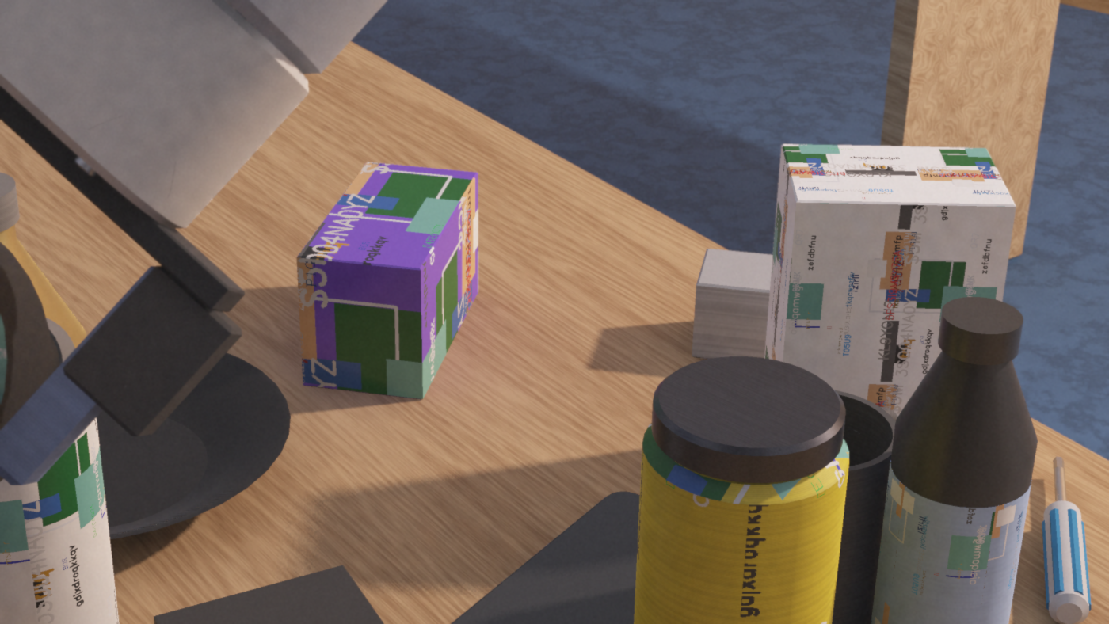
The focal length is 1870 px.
**Please determine whether the jar seen at <741, 496> is closer to the camera than the box seen at <389, 279>. Answer in JSON.**
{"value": true}

**Going by depth from the camera, is the bottle seen at <958, 477> the nearer one relative to the block seen at <732, 305>? Answer in JSON.**
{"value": true}

**Need the camera-distance difference: the spot at <977, 87> minus the spot at <1020, 499>. Answer in millimeters. Answer in JSON.**
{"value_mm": 1760}

**Of the spot at <956, 583> and the spot at <303, 119>, is the latter farther from the camera? Answer in JSON.**
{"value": true}

**For this image, determine the depth of the spot at <824, 445>. Answer in millimeters. Answer in JSON.**
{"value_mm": 651}

**From the viewpoint of this shot, is the spot at <603, 30> under 2400 mm away? Answer in JSON.**
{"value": false}

**What is the Euclidean distance between the spot at <603, 30> and the bottle seen at <958, 477> in millimeters? Answer in JSON.**
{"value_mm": 2878}

